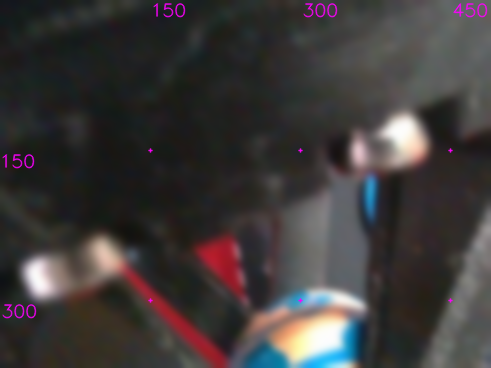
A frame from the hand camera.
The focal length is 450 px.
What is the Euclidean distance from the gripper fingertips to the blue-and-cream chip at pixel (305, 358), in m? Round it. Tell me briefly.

0.03 m, roughly.

